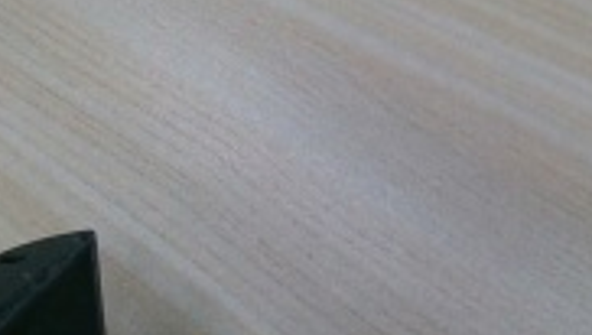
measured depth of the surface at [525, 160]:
114mm
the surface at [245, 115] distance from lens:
123mm
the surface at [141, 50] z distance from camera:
132mm
